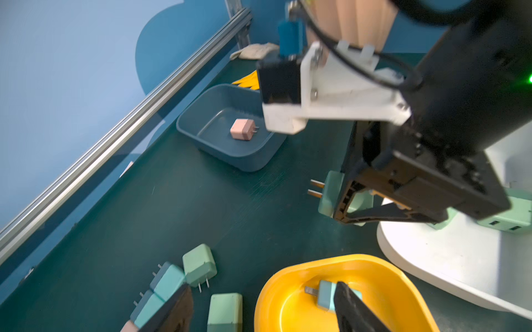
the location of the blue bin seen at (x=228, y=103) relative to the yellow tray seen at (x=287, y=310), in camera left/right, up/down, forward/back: 11.9cm to the left, 33.3cm up and 23.8cm forward
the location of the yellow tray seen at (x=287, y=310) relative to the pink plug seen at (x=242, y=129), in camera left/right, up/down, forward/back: 7.3cm to the right, 25.0cm down and 15.7cm back
